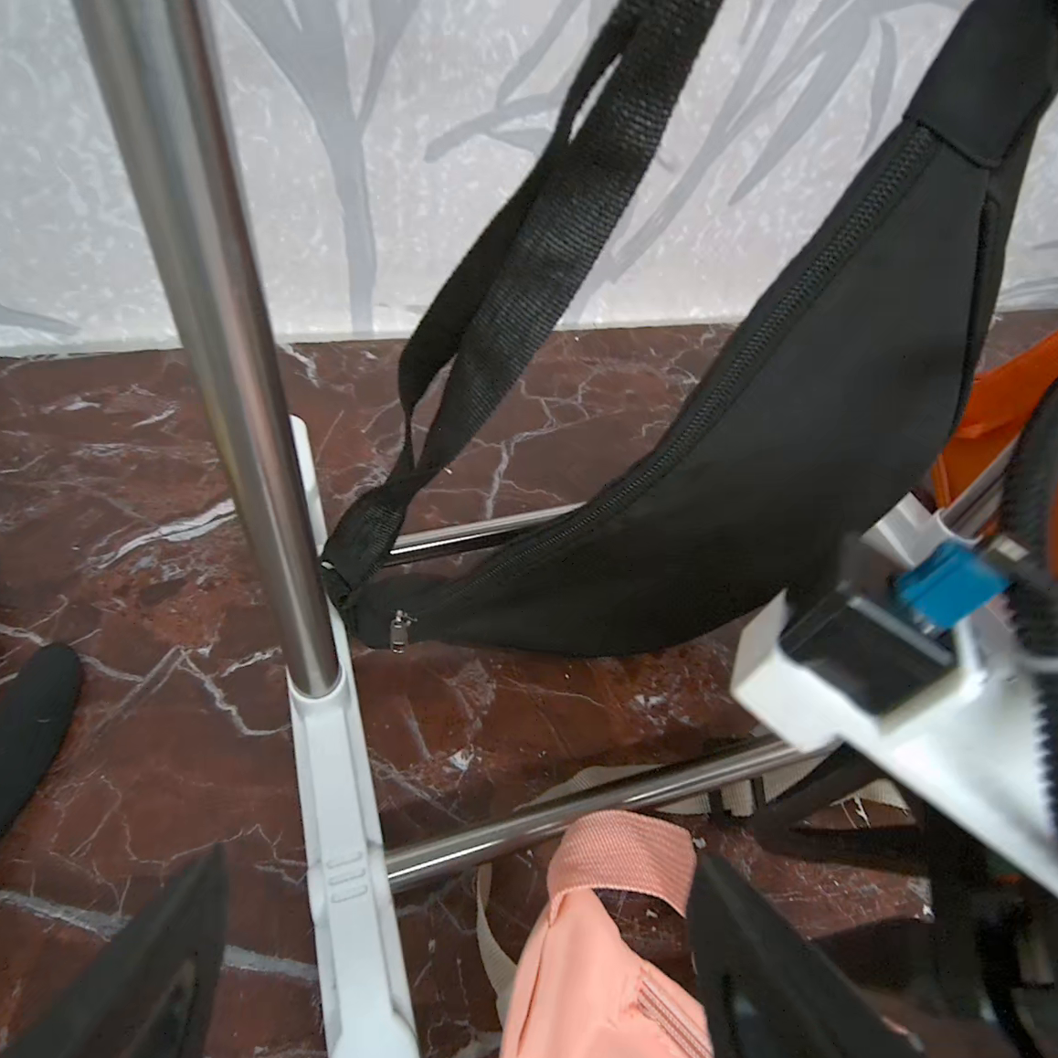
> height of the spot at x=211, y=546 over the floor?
0 in.
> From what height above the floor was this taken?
12 in.
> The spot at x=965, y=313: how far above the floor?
8 in.
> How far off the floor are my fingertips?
8 in.
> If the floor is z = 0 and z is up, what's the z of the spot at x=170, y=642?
0 in.
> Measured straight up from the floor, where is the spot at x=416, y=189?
4 in.
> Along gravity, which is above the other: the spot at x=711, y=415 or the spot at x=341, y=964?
The spot at x=711, y=415.
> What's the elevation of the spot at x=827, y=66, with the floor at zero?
7 in.
